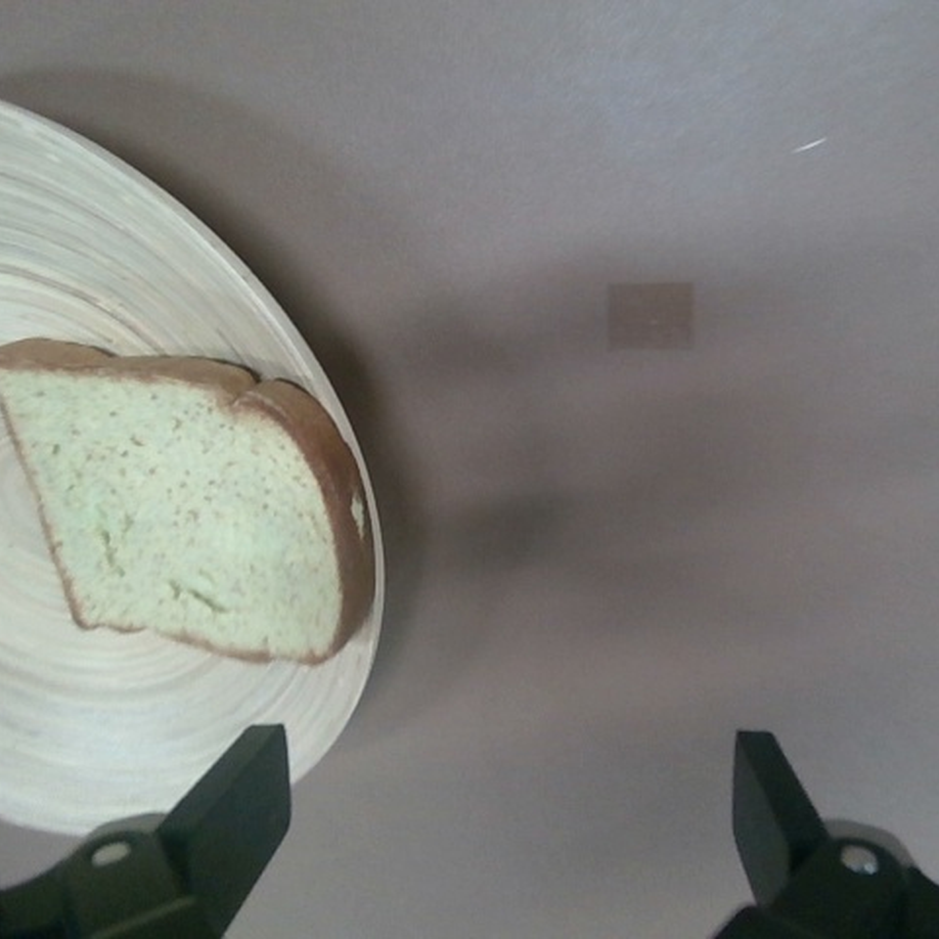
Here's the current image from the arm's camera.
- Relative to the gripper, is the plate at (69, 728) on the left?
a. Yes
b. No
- a
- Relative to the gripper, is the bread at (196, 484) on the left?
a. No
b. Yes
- b
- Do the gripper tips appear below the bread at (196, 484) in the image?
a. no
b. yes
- b
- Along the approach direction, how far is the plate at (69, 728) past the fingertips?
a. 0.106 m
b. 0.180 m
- b
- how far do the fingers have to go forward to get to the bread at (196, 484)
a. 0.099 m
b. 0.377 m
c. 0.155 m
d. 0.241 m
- a
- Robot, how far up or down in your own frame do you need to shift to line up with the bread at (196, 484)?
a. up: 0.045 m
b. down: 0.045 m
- a
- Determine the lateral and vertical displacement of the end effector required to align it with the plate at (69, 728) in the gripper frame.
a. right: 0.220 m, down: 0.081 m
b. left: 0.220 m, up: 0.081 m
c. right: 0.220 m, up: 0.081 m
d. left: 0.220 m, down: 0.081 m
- d
